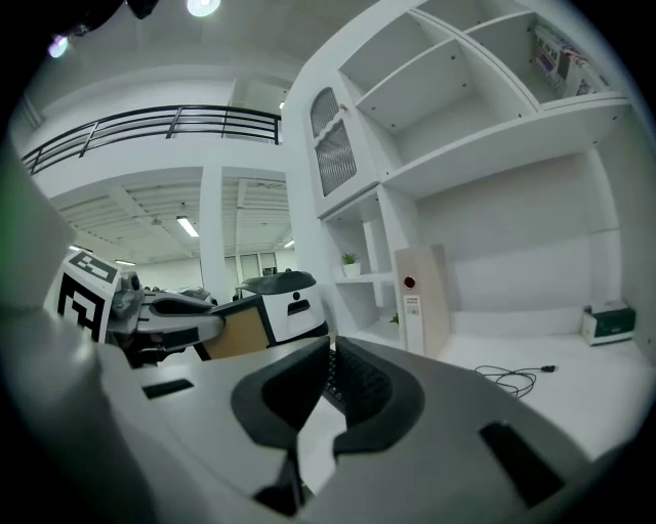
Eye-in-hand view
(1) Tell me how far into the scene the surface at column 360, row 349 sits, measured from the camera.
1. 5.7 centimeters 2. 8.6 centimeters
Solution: 2.
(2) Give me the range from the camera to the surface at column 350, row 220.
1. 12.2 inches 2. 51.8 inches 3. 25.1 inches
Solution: 3.
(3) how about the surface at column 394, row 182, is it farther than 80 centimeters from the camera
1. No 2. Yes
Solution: 1.
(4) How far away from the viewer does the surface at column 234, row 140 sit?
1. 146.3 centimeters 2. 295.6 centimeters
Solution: 1.
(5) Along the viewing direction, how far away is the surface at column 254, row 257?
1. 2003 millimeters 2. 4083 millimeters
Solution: 2.
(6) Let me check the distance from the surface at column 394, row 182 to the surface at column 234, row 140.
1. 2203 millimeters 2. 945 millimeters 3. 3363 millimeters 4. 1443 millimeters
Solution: 1.
